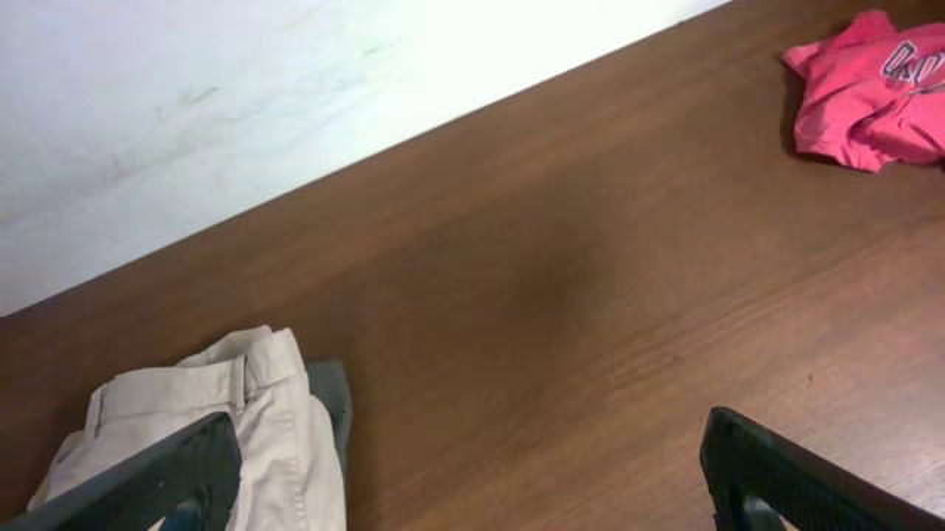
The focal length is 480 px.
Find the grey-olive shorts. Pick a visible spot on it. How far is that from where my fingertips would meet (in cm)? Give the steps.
Where the fingertips would meet: pixel (468, 435), depth ≈ 9.5 cm
Grey-olive shorts: pixel (332, 397), depth ≈ 47.0 cm
Forward = object depth − fingertip depth = 47.0 − 9.5 = 37.5 cm
Right of the fingertips ≈ -13.7 cm
Down from the fingertips ≈ 9.5 cm
Total distance = √(forward² + right² + down²) = √(37.5² + (-13.7)² + 9.5²) = 41.0 cm
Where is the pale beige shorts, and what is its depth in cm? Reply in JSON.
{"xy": [278, 455], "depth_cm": 38.9}
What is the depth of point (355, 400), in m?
0.493
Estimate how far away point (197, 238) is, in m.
0.609
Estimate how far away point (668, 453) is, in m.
0.442
